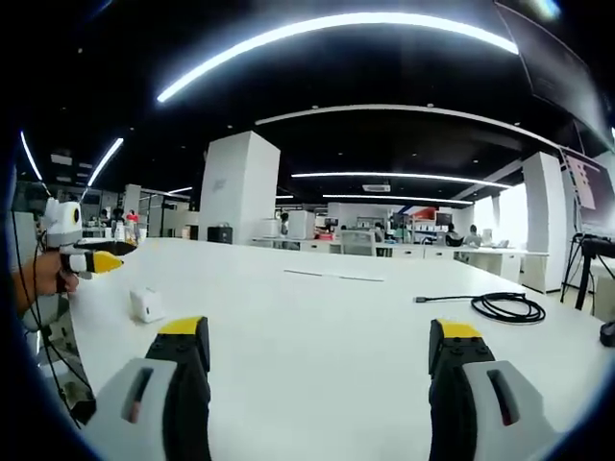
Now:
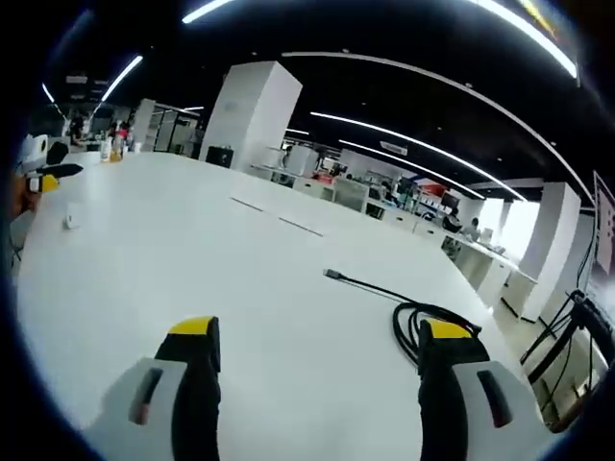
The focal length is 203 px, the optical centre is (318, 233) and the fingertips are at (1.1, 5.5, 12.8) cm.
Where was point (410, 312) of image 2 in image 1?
[480, 302]
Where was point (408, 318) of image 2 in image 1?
[482, 304]
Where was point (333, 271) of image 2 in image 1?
[420, 297]
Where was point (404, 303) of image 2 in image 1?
[473, 299]
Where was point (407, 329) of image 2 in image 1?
[487, 309]
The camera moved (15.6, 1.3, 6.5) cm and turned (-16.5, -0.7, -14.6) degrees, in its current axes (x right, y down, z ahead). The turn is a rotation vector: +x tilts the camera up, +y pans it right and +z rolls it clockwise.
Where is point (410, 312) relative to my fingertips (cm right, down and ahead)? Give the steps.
In image 1: (480, 302)
Lens distortion: too large to triangulate
Depth ~ 25.9 cm
Right of the camera ~ 13.6 cm
Down from the camera ~ 11.6 cm
From the fingertips = (right, down, depth) - fingertips = (13.6, 11.6, 25.9) - (1.1, 5.5, 12.8) = (12.5, 6.1, 13.1) cm
Between the fingers? no
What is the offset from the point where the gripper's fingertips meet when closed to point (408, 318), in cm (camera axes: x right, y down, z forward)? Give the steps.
In image 1: (482, 304)
Lens distortion: too large to triangulate
Depth ~ 23.1 cm
Right of the camera ~ 11.9 cm
Down from the camera ~ 11.1 cm
From the fingertips = (right, down, depth) - fingertips = (11.9, 11.1, 23.1) - (1.1, 5.5, 12.8) = (10.8, 5.6, 10.3) cm
Between the fingers? no
